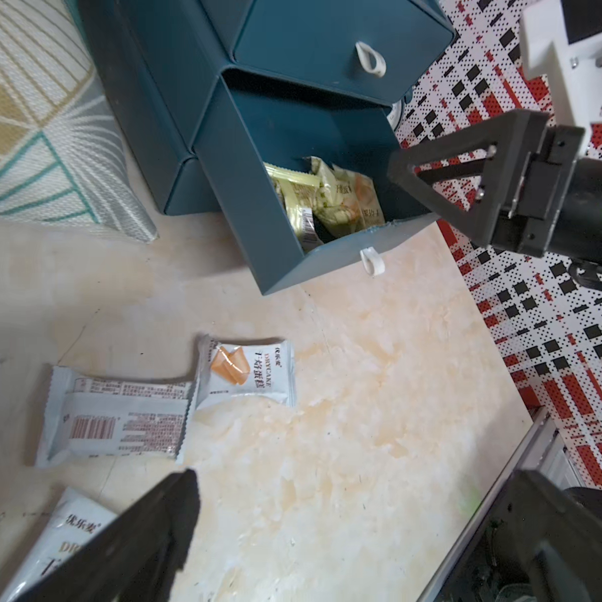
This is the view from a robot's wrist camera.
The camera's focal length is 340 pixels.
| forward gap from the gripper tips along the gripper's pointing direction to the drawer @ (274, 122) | 28.2 cm. |
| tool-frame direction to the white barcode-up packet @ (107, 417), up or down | Down. |
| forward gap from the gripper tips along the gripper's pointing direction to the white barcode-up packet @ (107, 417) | 9.1 cm. |
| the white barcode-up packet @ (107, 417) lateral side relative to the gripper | Left. |
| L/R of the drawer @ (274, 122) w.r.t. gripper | Left. |
